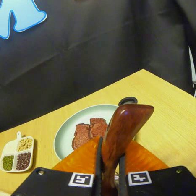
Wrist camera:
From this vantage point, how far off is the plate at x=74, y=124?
The range from the camera to the plate at x=74, y=124 is 13.6in.
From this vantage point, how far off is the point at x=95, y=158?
The range from the camera to the point at x=95, y=158 is 4.1in.
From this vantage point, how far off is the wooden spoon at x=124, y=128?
The range from the camera to the wooden spoon at x=124, y=128 is 3.5in.
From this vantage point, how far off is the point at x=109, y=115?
The range from the camera to the point at x=109, y=115 is 12.7in.
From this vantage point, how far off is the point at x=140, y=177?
The range from the camera to the point at x=140, y=177 is 2.7in.
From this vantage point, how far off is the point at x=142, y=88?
The range from the camera to the point at x=142, y=88 is 15.1in.
